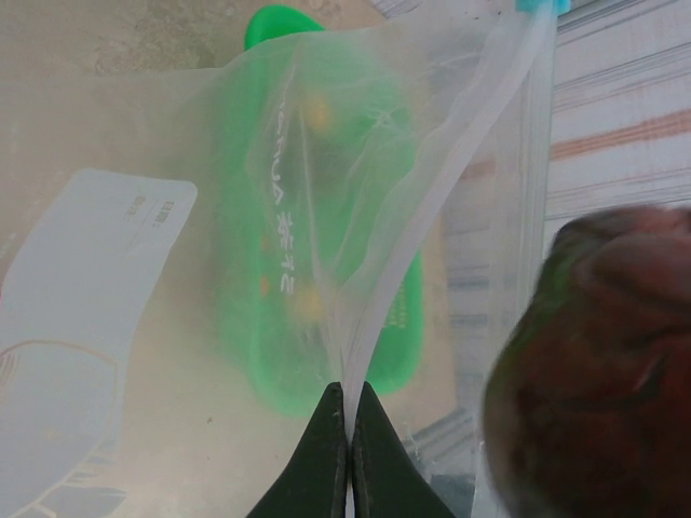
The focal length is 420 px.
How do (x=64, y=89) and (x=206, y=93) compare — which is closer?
(x=64, y=89)

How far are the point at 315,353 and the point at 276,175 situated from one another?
0.196 meters

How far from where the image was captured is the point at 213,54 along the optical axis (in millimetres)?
439

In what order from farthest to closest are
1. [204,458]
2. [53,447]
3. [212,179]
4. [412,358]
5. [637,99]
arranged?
[637,99]
[412,358]
[212,179]
[204,458]
[53,447]

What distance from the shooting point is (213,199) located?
16.52 inches

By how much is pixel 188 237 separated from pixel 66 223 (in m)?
0.104

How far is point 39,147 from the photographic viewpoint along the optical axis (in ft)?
1.014

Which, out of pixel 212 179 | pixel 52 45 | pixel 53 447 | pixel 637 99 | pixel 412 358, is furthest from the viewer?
pixel 637 99

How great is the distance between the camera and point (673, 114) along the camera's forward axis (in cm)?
65.0

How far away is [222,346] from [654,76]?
0.766 metres

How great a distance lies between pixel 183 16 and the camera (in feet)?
1.363

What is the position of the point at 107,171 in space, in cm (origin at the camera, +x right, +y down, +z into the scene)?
(-19.3, -7.0, 34.5)

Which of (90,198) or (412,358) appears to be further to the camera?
(412,358)

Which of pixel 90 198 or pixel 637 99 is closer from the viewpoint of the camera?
pixel 90 198

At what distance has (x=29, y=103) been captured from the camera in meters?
0.307

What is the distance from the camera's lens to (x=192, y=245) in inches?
15.89

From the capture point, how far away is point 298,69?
44.8cm

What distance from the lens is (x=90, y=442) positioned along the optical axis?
1.038 feet

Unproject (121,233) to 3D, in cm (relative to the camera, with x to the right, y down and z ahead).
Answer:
(-18.9, -2.0, 36.0)

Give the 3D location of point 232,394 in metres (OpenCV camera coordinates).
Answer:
(-0.107, 0.137, 0.415)

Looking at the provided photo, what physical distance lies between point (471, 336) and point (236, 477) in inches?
22.07

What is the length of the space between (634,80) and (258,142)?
2.097 feet

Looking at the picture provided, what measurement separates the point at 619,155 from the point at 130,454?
79.6 cm
